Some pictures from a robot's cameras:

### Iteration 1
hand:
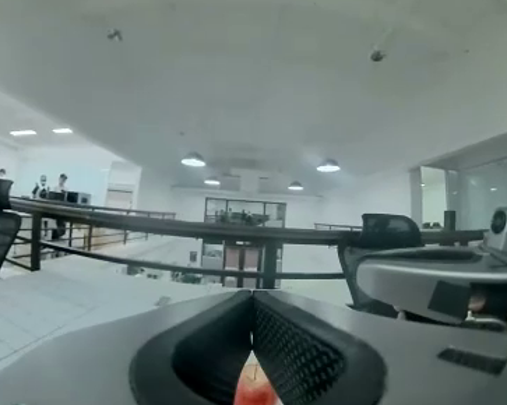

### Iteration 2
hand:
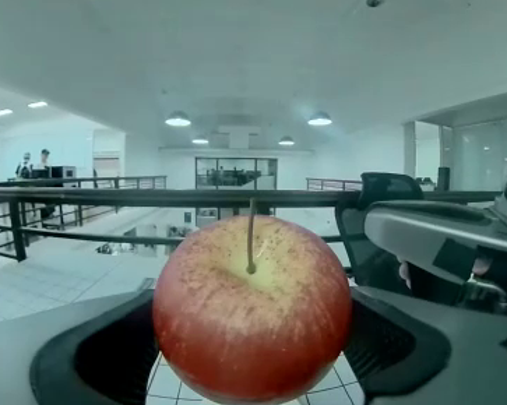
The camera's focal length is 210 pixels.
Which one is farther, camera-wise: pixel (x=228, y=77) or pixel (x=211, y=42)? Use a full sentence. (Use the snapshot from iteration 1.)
Measured from the camera, the farther of pixel (x=228, y=77) and pixel (x=211, y=42) is pixel (x=228, y=77).

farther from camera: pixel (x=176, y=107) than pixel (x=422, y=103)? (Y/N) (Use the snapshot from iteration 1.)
Y

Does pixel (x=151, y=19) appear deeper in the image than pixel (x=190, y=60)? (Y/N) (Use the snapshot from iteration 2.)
N

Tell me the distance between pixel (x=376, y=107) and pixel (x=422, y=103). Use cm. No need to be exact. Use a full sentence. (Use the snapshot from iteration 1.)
The segment joining pixel (x=376, y=107) and pixel (x=422, y=103) has a length of 85 cm.

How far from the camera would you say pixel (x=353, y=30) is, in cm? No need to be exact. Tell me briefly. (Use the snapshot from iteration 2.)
The depth at pixel (x=353, y=30) is 242 cm.

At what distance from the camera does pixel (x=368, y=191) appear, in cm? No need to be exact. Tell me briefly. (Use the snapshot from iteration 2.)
Pixel (x=368, y=191) appears at a camera distance of 85 cm.

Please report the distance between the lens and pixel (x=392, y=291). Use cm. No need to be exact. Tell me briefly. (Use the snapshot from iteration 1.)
Along the camera's viewing axis, pixel (x=392, y=291) is 12 cm out.

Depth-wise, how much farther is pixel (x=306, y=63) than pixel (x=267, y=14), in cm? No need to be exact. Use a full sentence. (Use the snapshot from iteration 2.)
From the camera, pixel (x=306, y=63) is more distant than pixel (x=267, y=14) by 110 cm.

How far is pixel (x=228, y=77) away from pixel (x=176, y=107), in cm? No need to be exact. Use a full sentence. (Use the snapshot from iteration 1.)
A straight line from pixel (x=228, y=77) to pixel (x=176, y=107) would be 143 cm long.

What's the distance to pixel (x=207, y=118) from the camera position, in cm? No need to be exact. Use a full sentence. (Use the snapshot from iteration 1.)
Seen from the camera, pixel (x=207, y=118) lies at a depth of 441 cm.

